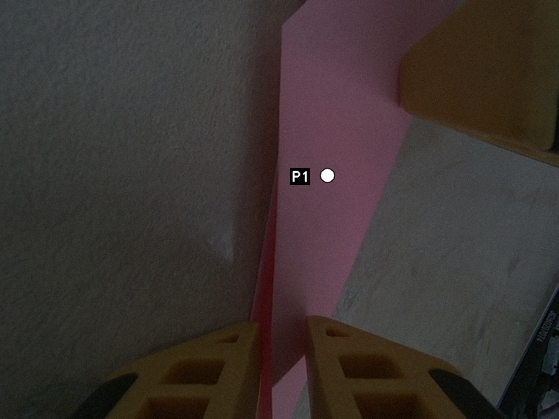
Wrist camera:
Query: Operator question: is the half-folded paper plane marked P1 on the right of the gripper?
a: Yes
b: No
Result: a: Yes
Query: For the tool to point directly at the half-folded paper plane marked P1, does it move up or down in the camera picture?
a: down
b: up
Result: b: up
